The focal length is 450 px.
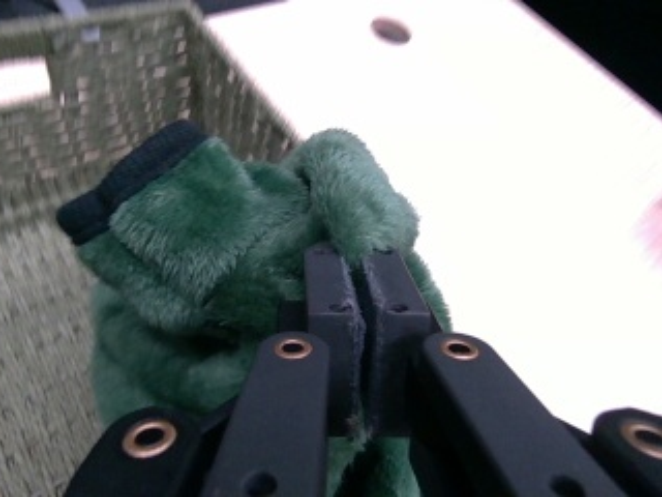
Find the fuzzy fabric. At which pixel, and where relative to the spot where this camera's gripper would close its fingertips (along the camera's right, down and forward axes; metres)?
[284, 249], offset (-0.017, -0.007, 0.010)

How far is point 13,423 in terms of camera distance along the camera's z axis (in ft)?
0.76

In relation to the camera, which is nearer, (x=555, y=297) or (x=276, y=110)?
(x=276, y=110)

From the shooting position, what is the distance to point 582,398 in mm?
340

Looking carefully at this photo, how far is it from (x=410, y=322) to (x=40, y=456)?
0.789ft

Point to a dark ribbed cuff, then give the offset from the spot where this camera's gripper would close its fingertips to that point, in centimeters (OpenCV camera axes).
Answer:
(127, 181), offset (-6.0, -2.6, 0.7)

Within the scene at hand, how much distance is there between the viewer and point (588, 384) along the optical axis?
34.8 cm

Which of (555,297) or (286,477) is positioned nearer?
(286,477)

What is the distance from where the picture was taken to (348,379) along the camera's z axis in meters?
0.08

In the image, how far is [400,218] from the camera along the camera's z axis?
119 millimetres

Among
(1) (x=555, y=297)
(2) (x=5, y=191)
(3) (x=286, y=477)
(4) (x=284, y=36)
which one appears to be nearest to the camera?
(3) (x=286, y=477)

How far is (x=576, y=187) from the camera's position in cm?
46.7

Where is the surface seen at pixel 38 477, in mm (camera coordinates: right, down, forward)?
(-151, 118, 222)

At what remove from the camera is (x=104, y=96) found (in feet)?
0.92

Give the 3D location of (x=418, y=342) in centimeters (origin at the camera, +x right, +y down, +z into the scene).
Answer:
(1.6, 1.7, 8.3)

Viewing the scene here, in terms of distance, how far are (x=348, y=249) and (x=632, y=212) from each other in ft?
1.55

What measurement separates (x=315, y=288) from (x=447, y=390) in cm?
3.3

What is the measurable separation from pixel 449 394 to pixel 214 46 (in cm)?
25.4

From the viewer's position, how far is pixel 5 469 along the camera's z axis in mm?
219
